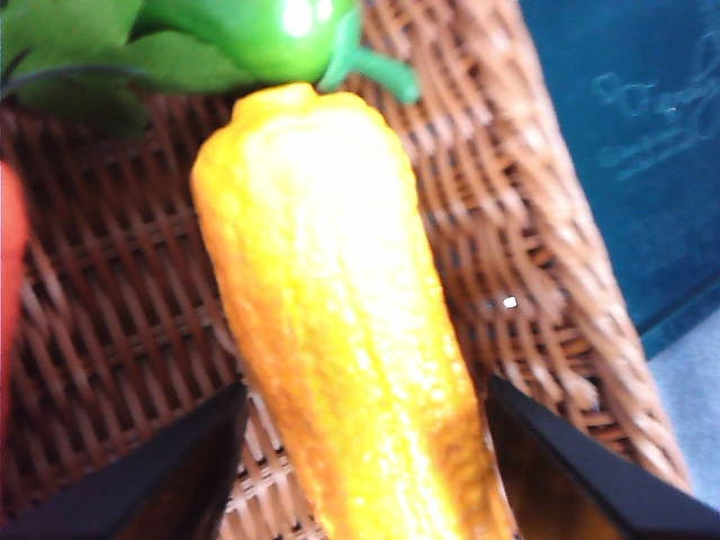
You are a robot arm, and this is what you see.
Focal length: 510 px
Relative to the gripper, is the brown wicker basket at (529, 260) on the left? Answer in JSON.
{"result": false}
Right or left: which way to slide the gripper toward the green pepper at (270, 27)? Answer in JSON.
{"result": "left"}
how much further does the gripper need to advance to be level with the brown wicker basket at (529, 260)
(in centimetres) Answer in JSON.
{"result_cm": 0.6}
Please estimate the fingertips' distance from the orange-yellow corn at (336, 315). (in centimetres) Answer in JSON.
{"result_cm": 3.6}
